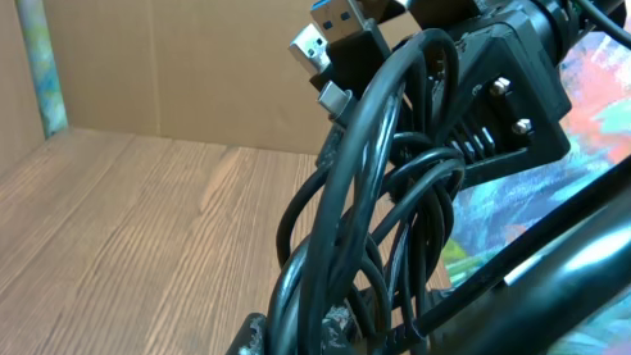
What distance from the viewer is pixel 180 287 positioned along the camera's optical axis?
58.6 cm

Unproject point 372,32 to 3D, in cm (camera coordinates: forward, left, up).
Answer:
(19.9, -2.7, 6.8)

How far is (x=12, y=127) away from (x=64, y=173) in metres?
0.126

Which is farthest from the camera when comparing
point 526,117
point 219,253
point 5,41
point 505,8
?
point 5,41

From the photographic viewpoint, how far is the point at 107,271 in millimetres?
594

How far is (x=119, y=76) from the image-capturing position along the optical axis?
871 mm

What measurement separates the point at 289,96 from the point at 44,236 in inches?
20.53

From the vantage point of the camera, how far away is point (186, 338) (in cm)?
51.6

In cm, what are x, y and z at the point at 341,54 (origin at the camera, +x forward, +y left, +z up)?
(20.9, -1.3, 6.1)

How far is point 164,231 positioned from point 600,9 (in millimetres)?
632

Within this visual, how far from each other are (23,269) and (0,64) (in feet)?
1.268

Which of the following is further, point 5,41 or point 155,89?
point 155,89

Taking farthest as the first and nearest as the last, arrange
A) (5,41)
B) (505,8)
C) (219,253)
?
(5,41)
(219,253)
(505,8)

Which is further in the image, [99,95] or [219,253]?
[99,95]

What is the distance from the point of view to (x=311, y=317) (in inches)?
3.27

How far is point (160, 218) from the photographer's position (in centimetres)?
71.2

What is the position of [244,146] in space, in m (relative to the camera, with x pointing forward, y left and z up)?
(0.956, 0.164, 0.070)

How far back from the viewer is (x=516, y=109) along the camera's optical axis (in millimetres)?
182

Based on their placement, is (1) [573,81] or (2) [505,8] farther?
(1) [573,81]

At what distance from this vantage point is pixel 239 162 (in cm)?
90.0

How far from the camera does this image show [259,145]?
95.3cm

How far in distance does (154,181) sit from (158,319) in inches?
13.41

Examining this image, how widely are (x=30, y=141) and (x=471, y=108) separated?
0.913m
